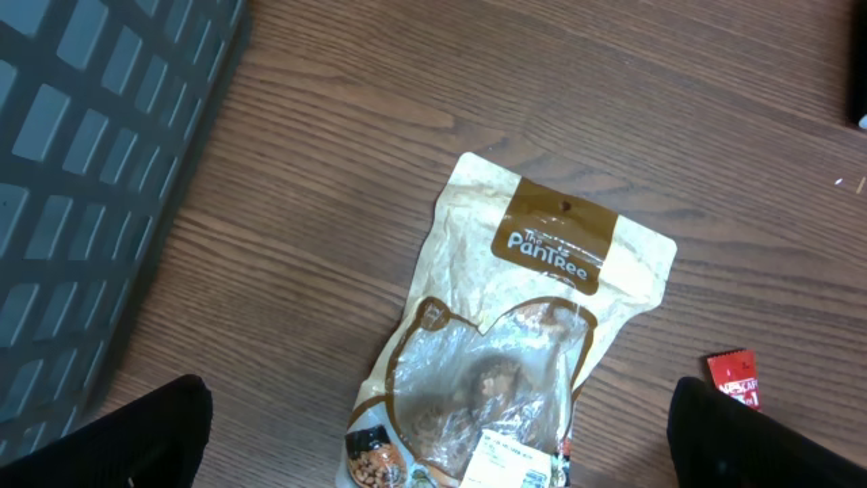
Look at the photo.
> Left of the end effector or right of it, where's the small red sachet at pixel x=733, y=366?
right
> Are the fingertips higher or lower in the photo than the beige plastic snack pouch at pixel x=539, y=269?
The fingertips are lower in the photo.
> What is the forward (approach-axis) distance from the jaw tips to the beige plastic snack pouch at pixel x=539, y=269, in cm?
Roughly 16.3 cm ahead of the tips.
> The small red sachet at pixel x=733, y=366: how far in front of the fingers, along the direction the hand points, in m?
0.160 m more.
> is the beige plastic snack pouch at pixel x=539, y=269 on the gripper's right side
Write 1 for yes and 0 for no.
1
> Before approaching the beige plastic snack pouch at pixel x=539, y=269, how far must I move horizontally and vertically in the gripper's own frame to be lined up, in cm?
It's 6.4 cm right and 5.8 cm down.
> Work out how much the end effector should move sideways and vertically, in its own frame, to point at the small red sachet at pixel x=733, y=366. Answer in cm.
Go 20.4 cm right and 13.2 cm down.
